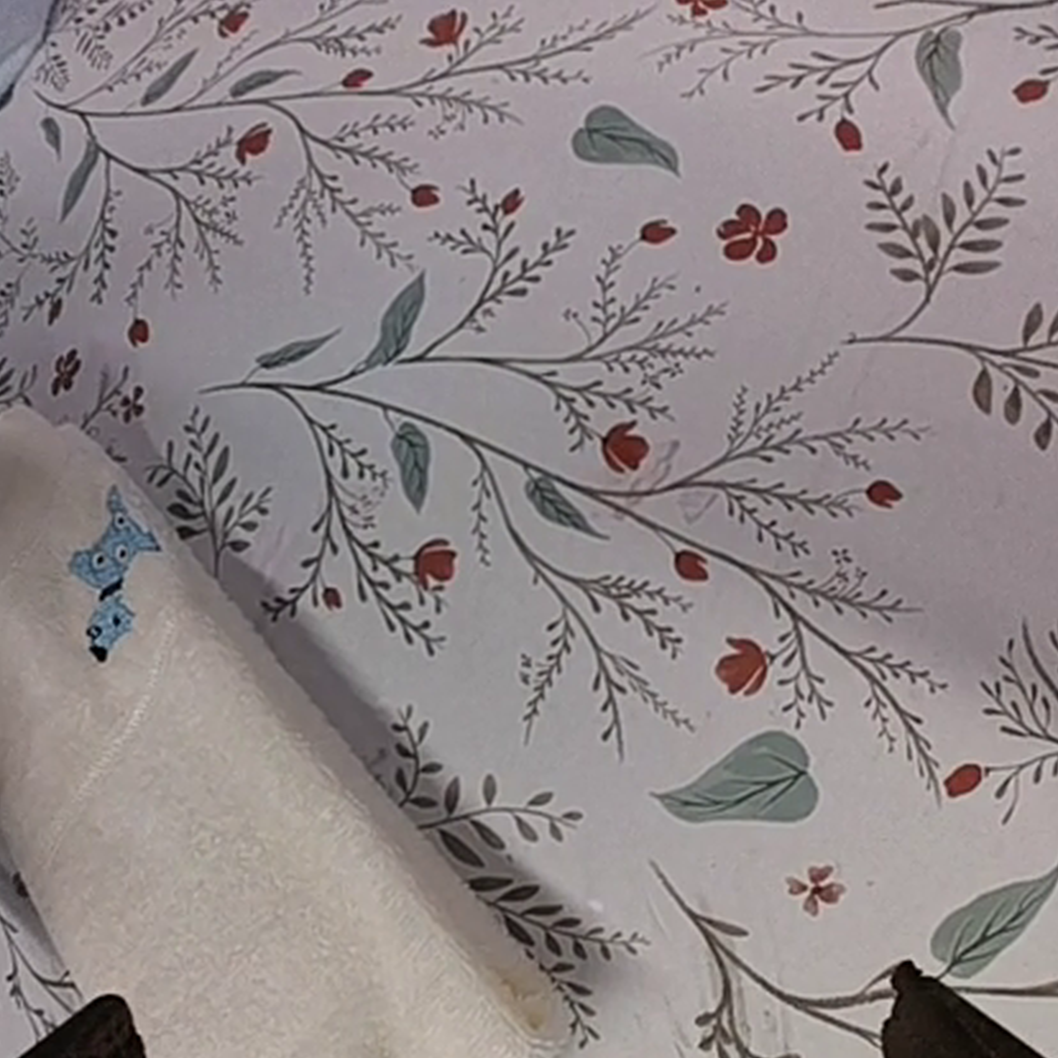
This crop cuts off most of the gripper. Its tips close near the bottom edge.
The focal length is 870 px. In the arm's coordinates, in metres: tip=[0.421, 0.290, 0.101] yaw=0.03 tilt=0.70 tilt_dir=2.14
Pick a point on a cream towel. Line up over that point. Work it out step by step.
Cream towel: pixel (343, 1018)
Where the gripper would land: (684, 897)
Offset right in the picture: about -0.080 m
Offset up in the picture: about -0.033 m
Picture right, in the arm's axes = (cos(yaw), sin(yaw)) = (cos(0.03), sin(0.03)) = (1.000, 0.030)
Picture up, in the arm's axes = (-sin(yaw), cos(yaw)) = (-0.030, 1.000)
Move = offset right * picture right + offset up * picture up = -0.080 * (1.000, 0.030) + (-0.033) * (-0.030, 1.000) = (-0.079, -0.035) m
Goal = tip + move = (0.421, 0.290) + (-0.079, -0.035) = (0.342, 0.255) m
Length of the move = sqrt((-0.079)^2 + (-0.035)^2) = 0.086 m
Already lined up (within 0.02 m)? 0.086 >= 0.02, so no
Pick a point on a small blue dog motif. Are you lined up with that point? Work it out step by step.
Small blue dog motif: pixel (100, 568)
Where the gripper would land: (684, 897)
Offset right in the picture: about -0.162 m
Offset up in the picture: about 0.085 m
Picture right, in the arm's axes = (cos(yaw), sin(yaw)) = (cos(0.03), sin(0.03)) = (1.000, 0.030)
Picture up, in the arm's axes = (-sin(yaw), cos(yaw)) = (-0.030, 1.000)
Move = offset right * picture right + offset up * picture up = -0.162 * (1.000, 0.030) + 0.085 * (-0.030, 1.000) = (-0.165, 0.080) m
Goal = tip + move = (0.421, 0.290) + (-0.165, 0.080) = (0.256, 0.370) m
Length of the move = sqrt((-0.165)^2 + 0.080^2) = 0.183 m
Lined up (within 0.02 m)? 0.183 >= 0.02, so no
